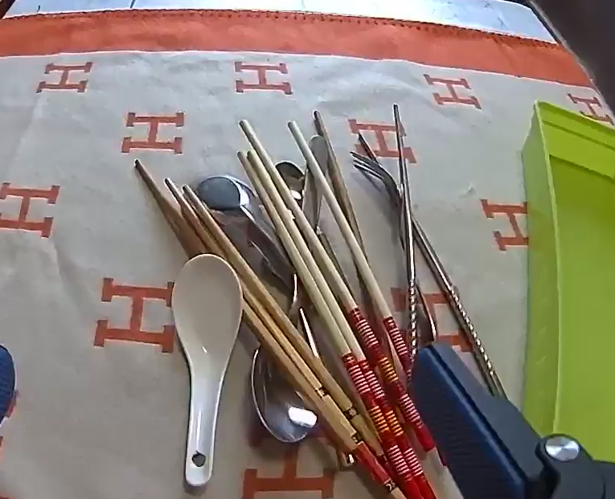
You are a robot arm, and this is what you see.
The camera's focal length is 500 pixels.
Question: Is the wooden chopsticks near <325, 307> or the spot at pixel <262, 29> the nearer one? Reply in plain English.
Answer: Between the wooden chopsticks near <325, 307> and the spot at pixel <262, 29>, the one closer to the camera is the wooden chopsticks near <325, 307>.

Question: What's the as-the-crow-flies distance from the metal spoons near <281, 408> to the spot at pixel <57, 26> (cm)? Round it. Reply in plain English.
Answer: The metal spoons near <281, 408> and the spot at pixel <57, 26> sit about 42 centimetres from each other.

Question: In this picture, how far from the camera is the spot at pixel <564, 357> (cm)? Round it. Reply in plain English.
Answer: The estimated depth of the spot at pixel <564, 357> from the camera is 29 centimetres.

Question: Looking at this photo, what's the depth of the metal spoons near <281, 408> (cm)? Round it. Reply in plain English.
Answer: Along the camera's viewing axis, the metal spoons near <281, 408> is 24 centimetres out.

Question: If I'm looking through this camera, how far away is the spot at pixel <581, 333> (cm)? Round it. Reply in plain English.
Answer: The spot at pixel <581, 333> is at a depth of 30 centimetres.

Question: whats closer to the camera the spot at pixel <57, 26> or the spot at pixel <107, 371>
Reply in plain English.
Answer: Checking the spot at pixel <57, 26> against the spot at pixel <107, 371>, the one with less depth is the spot at pixel <107, 371>.

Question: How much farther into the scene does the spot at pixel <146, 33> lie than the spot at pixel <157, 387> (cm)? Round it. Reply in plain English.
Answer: Behind the spot at pixel <157, 387>, at a greater camera distance, sits the spot at pixel <146, 33>, by 17 centimetres.

